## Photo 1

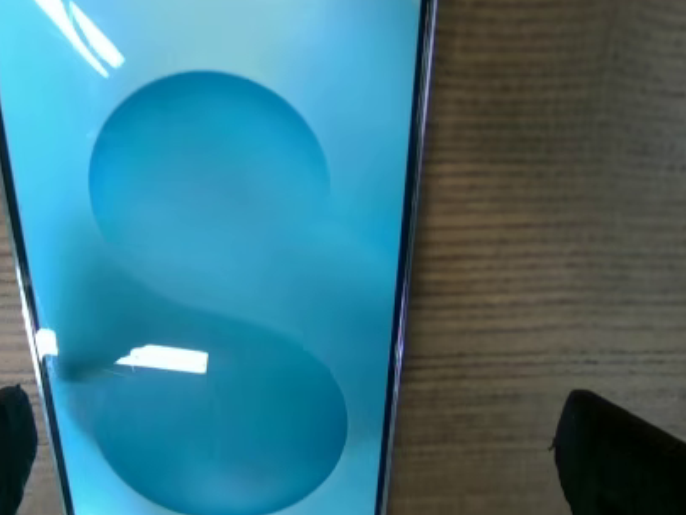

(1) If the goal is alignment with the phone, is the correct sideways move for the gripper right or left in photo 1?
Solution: left
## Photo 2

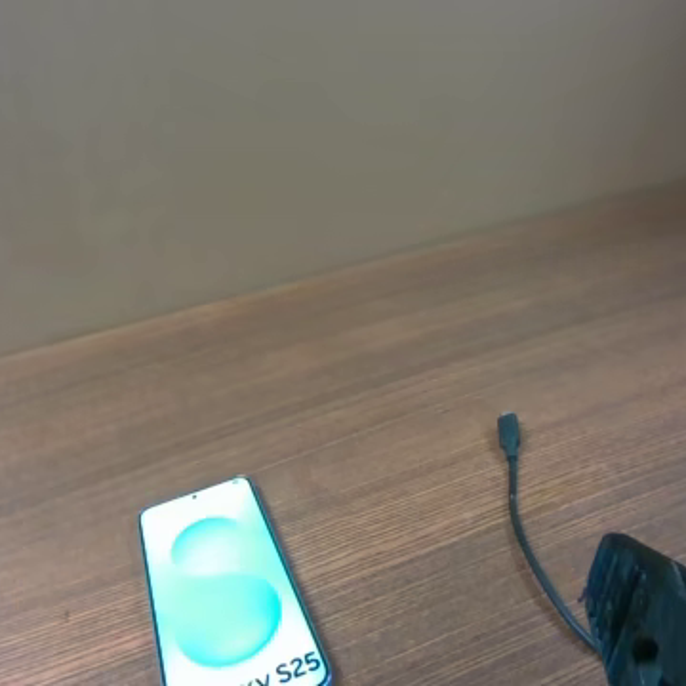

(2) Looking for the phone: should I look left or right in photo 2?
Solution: left
